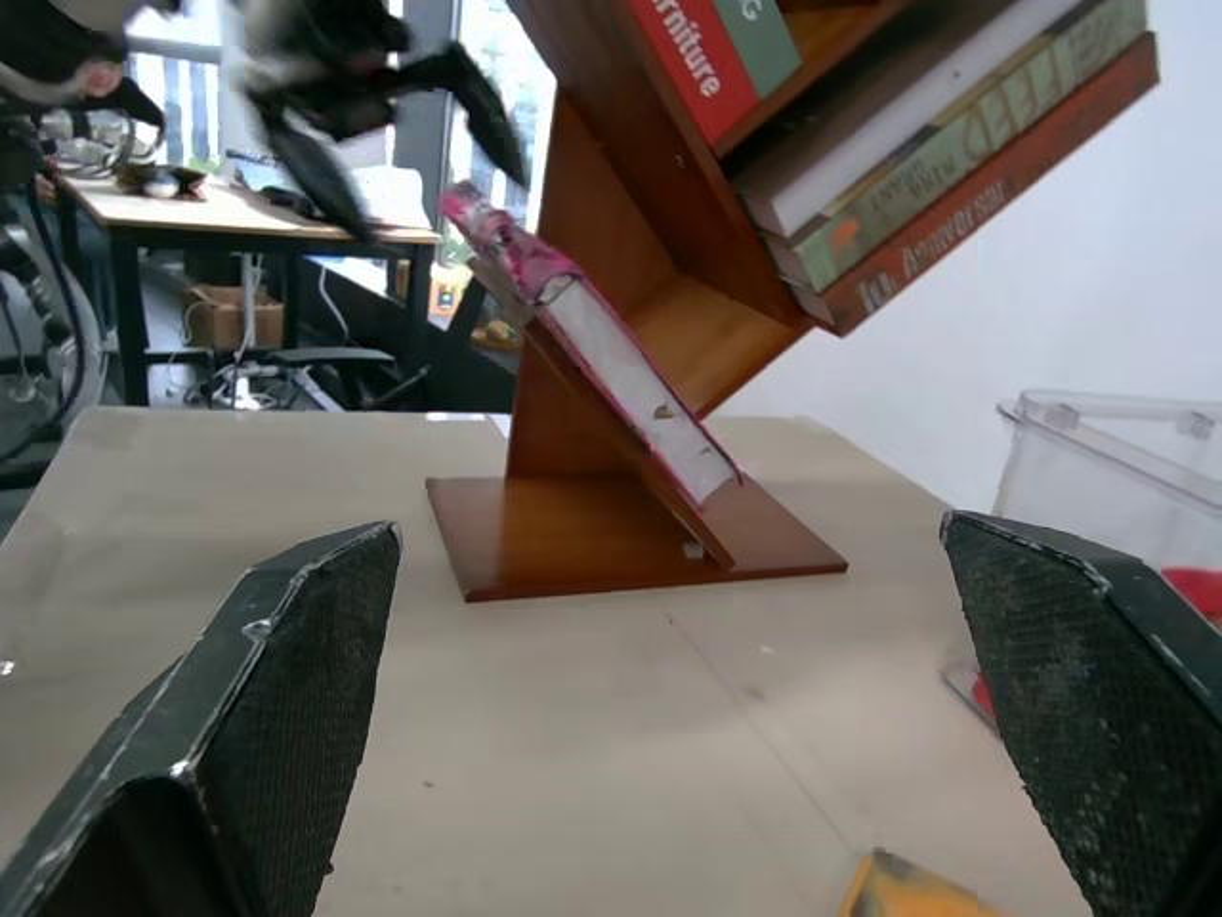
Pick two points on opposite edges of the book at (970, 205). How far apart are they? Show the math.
Real span: about 22.9 cm
Opposite edges: (832, 316), (1155, 57)
Span in pixels = sqrt((1155 - 832)^2 + (316 - 57)^2) = 414 px
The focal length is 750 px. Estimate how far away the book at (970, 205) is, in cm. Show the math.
Depth = focal length * real span / span in pixels = 750 * 22.9 / 414 = 41.5 cm
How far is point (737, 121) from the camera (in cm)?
41.7
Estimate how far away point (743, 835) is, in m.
0.332
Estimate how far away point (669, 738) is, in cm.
38.1
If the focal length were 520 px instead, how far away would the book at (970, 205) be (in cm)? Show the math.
Depth = focal length * real span / span in pixels = 520 * 22.9 / 414 = 28.8 cm
